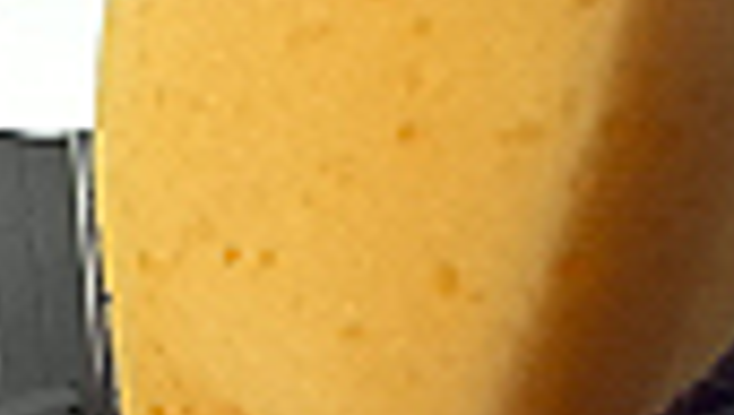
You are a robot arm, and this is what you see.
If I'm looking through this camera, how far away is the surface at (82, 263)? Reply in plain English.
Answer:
From where the picture was taken, the surface at (82, 263) is about 42.2 inches away.
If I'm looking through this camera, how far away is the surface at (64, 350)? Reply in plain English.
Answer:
From where the picture was taken, the surface at (64, 350) is about 42.9 inches away.
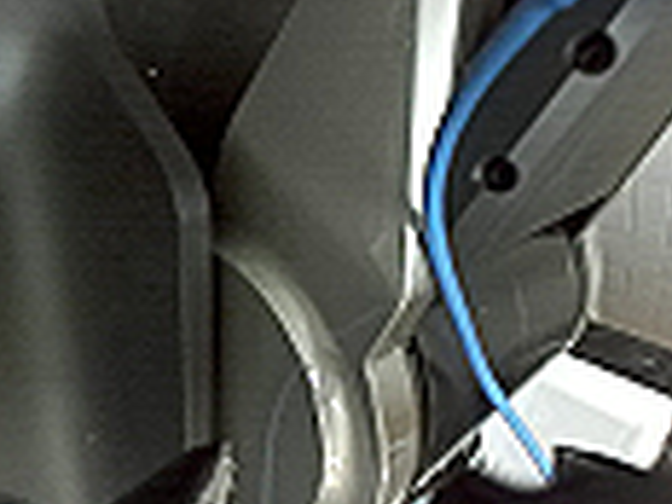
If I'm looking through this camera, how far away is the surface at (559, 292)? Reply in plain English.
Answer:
From where the picture was taken, the surface at (559, 292) is about 8.4 inches away.
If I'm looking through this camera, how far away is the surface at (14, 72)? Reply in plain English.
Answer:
From where the picture was taken, the surface at (14, 72) is about 5.3 inches away.
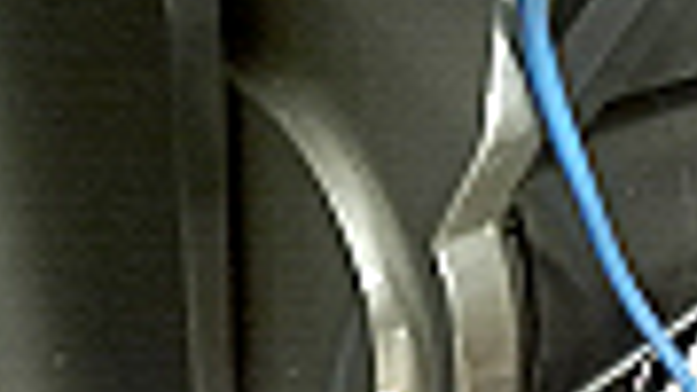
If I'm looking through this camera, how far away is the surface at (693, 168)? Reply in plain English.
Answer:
From where the picture was taken, the surface at (693, 168) is about 6.5 inches away.
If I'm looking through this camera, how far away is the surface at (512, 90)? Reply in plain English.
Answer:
From where the picture was taken, the surface at (512, 90) is about 4.2 inches away.
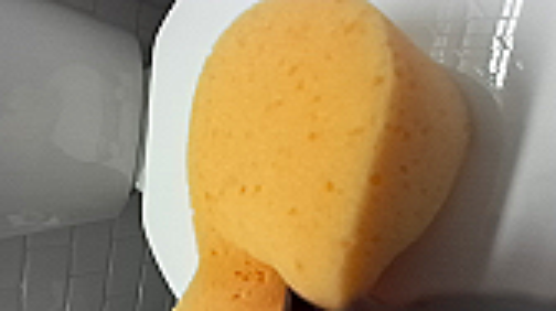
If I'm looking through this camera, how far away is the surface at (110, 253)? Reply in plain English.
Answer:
From where the picture was taken, the surface at (110, 253) is about 26.9 inches away.
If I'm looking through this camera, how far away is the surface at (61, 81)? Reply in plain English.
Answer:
From where the picture was taken, the surface at (61, 81) is about 13.5 inches away.
